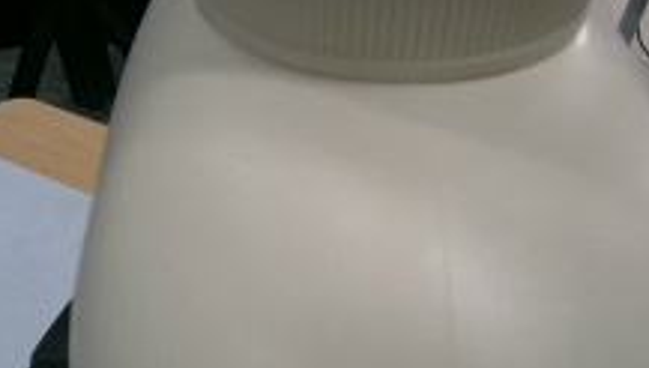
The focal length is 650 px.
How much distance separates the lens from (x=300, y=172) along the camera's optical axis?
6.6 cm

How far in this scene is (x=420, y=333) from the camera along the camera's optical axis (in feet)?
0.19

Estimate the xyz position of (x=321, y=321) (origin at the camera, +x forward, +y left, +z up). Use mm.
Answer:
(59, 0, -13)

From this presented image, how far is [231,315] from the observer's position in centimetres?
6.1

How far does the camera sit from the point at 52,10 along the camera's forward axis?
4.585 ft

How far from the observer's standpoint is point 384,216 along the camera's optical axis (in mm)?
63

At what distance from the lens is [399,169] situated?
66mm

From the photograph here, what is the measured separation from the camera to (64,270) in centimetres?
37.8

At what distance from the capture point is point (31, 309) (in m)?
0.35

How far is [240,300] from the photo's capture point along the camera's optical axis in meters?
0.06

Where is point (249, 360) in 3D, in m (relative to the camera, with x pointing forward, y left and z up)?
(0.059, 0.007, -0.016)

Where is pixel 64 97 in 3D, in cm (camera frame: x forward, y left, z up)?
(158.0, 63.8, 21.2)
